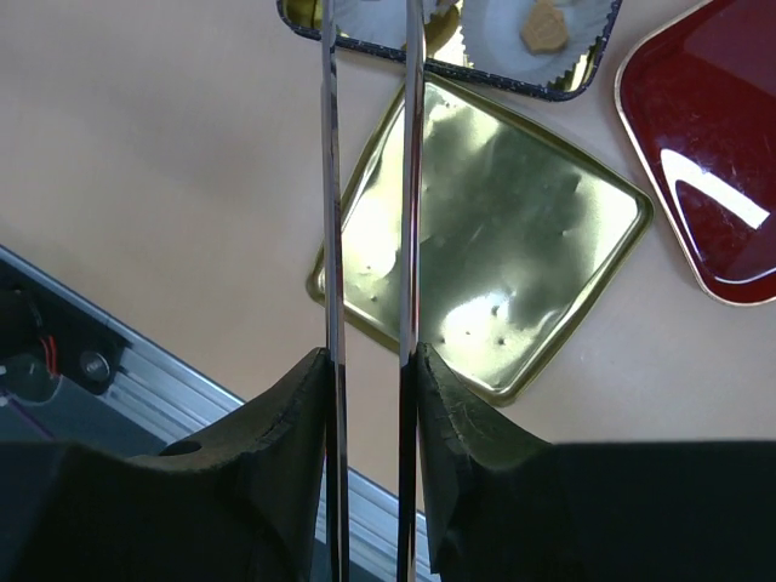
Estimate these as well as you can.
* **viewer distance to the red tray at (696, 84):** 263 mm.
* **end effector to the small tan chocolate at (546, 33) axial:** 192 mm.
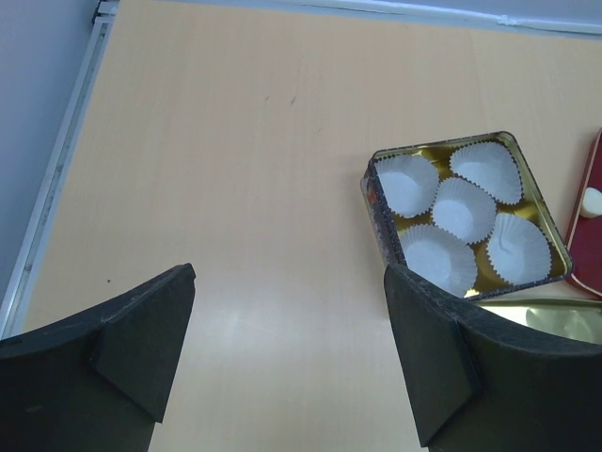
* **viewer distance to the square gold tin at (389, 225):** 364 mm.
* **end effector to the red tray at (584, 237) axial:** 177 mm.
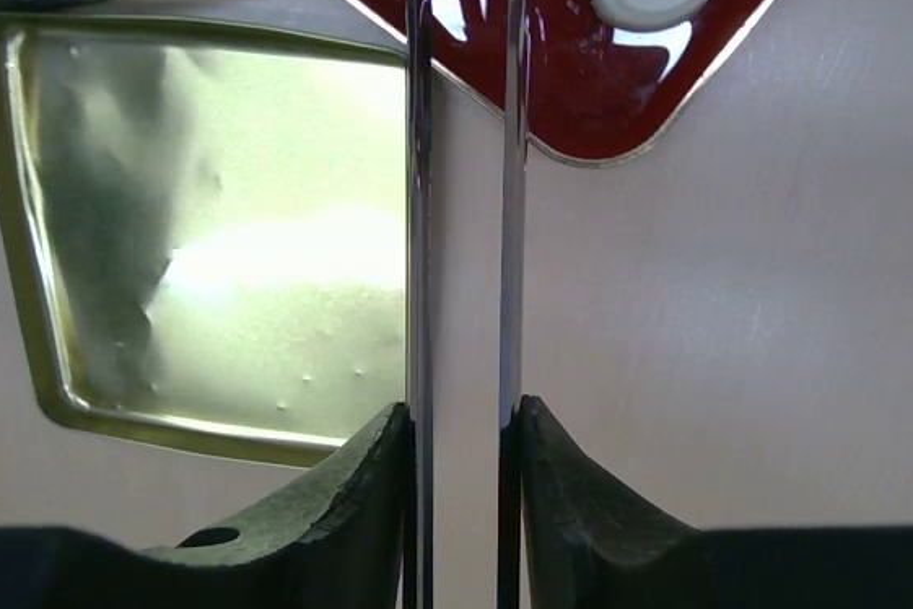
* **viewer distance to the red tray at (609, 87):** 226 mm.
